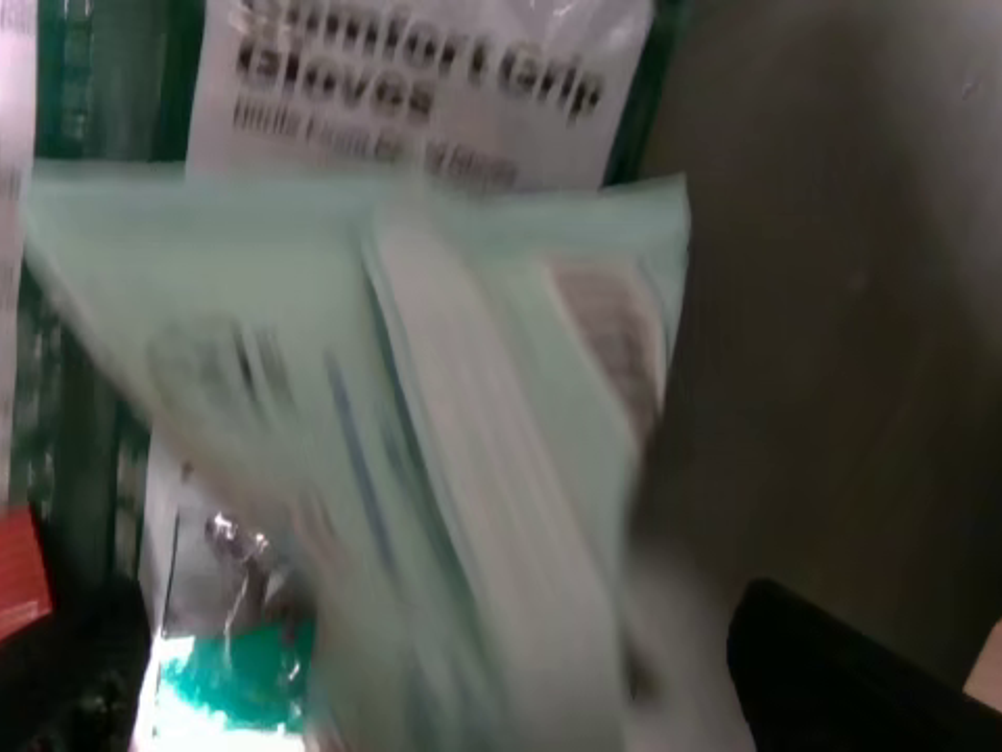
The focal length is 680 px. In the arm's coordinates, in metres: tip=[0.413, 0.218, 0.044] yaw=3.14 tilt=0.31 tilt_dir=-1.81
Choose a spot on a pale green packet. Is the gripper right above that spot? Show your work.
Pale green packet: pixel (184, 322)
Spot straight below the gripper: (419, 560)
Gap right in the image ≈ -0.031 m
Gap up in the image ≈ 0.042 m
Image right, in the arm's axes = (cos(yaw), sin(yaw)) = (cos(3.14), sin(3.14)) = (-1.000, 0.002)
Image up, in the arm's axes = (-sin(yaw), cos(yaw)) = (-0.002, -1.000)
Move = gap right * image right + gap up * image up = -0.031 * (-1.000, 0.002) + 0.042 * (-0.002, -1.000) = (0.031, -0.042) m
Goal = tip + move = (0.413, 0.218) + (0.031, -0.042) = (0.444, 0.176) m
Length of the move = sqrt(0.031^2 + (-0.042)^2) = 0.052 m
Lined up (within 0.02 m)? 0.052 >= 0.02, so no
